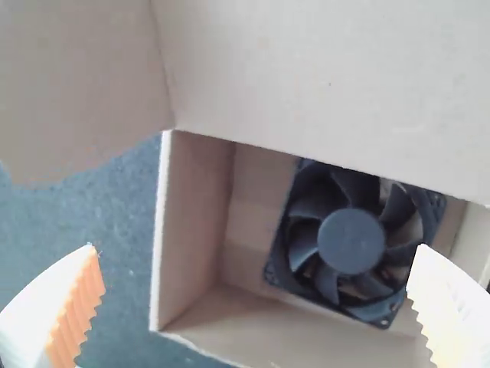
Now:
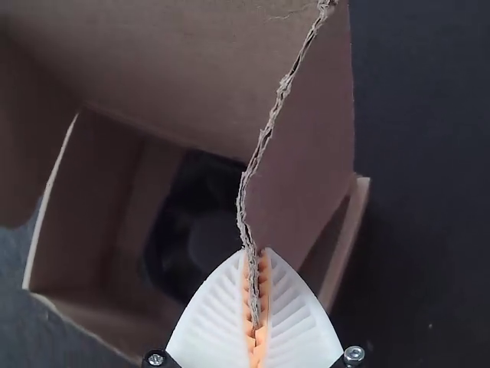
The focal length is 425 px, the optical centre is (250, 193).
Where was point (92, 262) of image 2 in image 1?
[207, 267]
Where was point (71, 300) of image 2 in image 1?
[201, 322]
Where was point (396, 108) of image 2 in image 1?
out of view
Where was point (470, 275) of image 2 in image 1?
out of view
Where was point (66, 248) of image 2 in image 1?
[184, 273]
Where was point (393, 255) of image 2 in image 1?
out of view
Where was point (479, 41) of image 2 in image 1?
out of view
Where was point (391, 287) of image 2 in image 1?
out of view
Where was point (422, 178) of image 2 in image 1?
out of view
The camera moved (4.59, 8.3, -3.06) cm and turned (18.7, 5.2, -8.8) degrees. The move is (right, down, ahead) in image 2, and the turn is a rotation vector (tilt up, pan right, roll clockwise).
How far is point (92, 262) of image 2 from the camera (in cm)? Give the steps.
In image 1: (207, 267)
Lens distortion: too large to triangulate
Depth by eye ≈ 28.4 cm
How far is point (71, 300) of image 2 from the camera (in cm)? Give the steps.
In image 1: (201, 322)
Lens distortion: too large to triangulate
Depth by eye ≈ 24.5 cm
